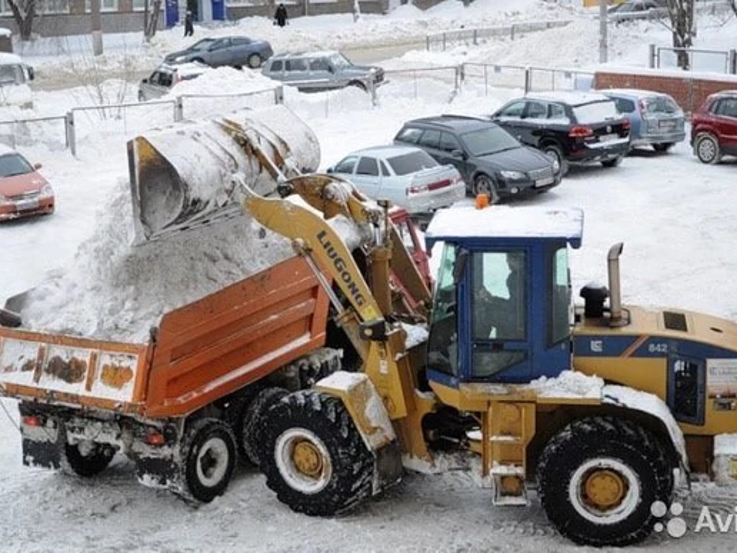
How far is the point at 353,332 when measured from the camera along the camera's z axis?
35.1ft

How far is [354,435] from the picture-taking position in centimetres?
1023

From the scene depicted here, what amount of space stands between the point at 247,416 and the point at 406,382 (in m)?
1.83

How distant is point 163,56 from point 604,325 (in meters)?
42.0

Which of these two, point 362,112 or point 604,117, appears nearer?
point 604,117

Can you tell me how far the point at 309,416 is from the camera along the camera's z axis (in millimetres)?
10318

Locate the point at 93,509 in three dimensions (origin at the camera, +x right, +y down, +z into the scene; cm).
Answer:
(-238, 202, 1096)

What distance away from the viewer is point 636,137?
2682cm

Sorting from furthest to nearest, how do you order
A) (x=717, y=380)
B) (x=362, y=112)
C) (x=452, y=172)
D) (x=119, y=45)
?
(x=119, y=45), (x=362, y=112), (x=452, y=172), (x=717, y=380)

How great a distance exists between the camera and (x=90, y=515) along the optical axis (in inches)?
427

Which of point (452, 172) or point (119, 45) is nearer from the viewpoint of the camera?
point (452, 172)

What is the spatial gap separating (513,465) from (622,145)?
663 inches

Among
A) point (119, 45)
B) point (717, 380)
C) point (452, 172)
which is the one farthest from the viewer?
point (119, 45)

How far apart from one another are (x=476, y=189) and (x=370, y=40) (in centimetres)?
3244

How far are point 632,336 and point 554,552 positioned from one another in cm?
175

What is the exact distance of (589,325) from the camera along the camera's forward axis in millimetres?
10039

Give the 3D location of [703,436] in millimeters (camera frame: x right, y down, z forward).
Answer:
(2596, 1240, 9817)

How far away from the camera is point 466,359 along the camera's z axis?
32.0 feet

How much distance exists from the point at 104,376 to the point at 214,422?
1113 mm

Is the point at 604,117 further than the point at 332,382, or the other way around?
the point at 604,117

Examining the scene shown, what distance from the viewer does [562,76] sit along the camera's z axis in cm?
3646

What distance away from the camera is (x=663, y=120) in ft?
88.6

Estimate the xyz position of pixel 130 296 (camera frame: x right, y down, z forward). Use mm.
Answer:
(-2079, 175, 11053)
